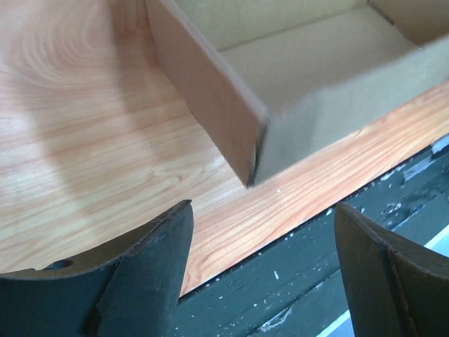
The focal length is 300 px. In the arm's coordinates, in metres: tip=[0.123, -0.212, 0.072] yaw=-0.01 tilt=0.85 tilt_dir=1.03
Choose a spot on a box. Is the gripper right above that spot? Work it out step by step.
Box: at (257, 42)
Spot straight below the gripper: (213, 180)
Error right in the picture ≈ 0.029 m
Error up in the picture ≈ 0.091 m
Picture right, in the arm's axes = (cos(yaw), sin(yaw)) = (cos(-0.01), sin(-0.01)) = (1.000, -0.010)
Picture up, in the arm's axes = (-sin(yaw), cos(yaw)) = (0.010, 1.000)
Move = error right * picture right + error up * picture up = 0.029 * (1.000, -0.010) + 0.091 * (0.010, 1.000) = (0.030, 0.091) m
New position = tip + move = (0.123, -0.212) + (0.030, 0.091) = (0.153, -0.121) m
Distance to move = sqrt(0.030^2 + 0.091^2) = 0.096 m
Lined up (within 0.02 m)? 0.096 >= 0.02, so no
